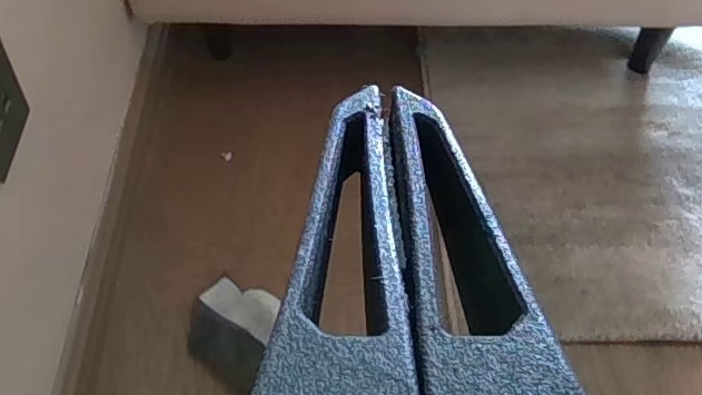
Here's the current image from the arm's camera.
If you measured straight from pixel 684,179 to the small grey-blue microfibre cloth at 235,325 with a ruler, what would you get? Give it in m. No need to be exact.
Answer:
0.63
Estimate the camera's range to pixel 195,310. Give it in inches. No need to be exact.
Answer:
33
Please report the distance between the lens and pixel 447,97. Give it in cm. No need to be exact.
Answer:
106
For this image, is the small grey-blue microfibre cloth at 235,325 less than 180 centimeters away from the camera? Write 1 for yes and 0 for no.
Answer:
1
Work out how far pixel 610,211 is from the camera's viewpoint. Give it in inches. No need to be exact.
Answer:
37
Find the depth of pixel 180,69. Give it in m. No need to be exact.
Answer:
1.09
